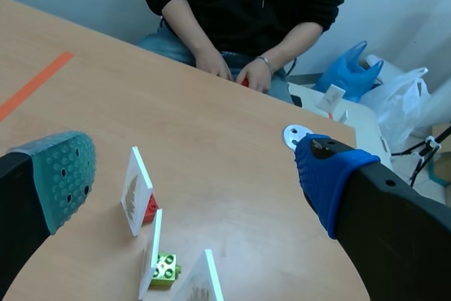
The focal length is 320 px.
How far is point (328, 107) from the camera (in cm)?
166.5
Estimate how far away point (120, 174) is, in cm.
46.7
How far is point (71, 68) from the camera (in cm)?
58.5
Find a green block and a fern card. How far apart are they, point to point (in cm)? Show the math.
Green block: pixel (167, 272), depth: about 37.7 cm
Fern card: pixel (137, 188), depth: about 36.6 cm
Offset in the image plane: about 10.5 cm
Depth offset = 37.7 - 36.6 = 1.1 cm
Straight-line distance = sqrt(offset in the image plane^2 + depth offset^2) = sqrt(10.5^2 + 1.1^2) = 10.6 cm
